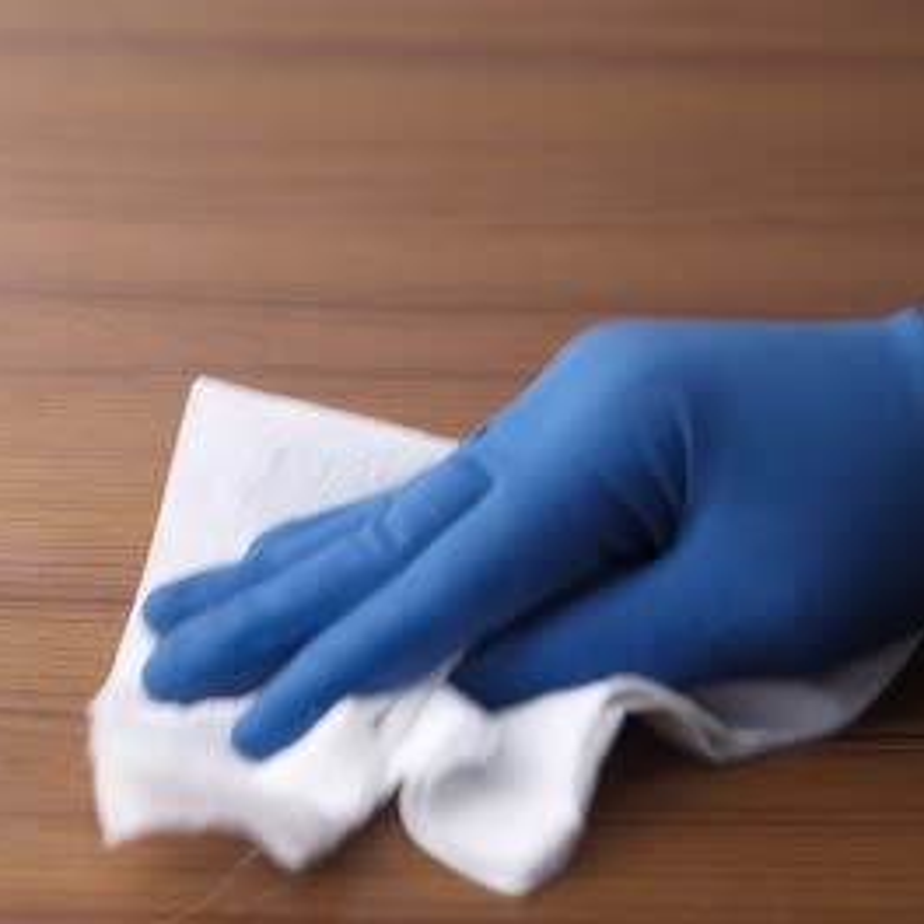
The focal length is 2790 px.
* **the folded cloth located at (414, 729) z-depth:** 56.4 cm
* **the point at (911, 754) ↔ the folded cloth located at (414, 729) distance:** 10.3 cm
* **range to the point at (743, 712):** 57.6 cm
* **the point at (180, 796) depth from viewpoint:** 54.6 cm
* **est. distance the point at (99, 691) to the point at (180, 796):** 4.6 cm
